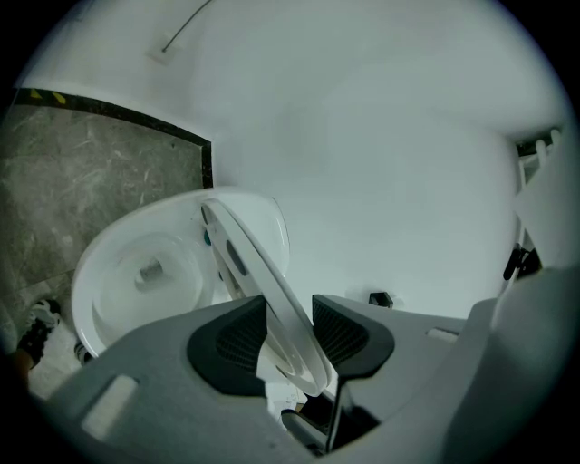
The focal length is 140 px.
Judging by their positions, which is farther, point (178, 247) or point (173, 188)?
point (173, 188)

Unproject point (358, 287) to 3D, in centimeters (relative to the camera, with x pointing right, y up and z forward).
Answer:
(39.3, -32.7, 69.6)

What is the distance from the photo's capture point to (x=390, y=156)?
55.1 cm

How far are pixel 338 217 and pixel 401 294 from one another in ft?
1.985

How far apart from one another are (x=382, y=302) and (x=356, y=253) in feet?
1.126

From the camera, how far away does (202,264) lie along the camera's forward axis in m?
0.348

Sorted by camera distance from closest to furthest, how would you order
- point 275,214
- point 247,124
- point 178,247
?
point 178,247
point 275,214
point 247,124

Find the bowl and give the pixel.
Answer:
(137,271)

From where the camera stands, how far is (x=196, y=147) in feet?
2.525

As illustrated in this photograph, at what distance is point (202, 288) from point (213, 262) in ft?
0.277

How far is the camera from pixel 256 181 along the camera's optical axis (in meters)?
0.749

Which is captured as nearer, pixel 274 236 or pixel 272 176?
pixel 274 236

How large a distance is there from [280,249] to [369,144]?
26.54 inches

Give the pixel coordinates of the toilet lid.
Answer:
(258, 271)

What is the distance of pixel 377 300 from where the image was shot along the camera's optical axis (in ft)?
2.193

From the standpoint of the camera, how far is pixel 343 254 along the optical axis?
0.691 metres

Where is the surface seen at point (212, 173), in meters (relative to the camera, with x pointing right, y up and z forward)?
(-0.517, 0.385, 0.818)

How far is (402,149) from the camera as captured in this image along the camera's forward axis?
52.4 centimetres

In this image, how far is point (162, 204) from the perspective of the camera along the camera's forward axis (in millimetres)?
255
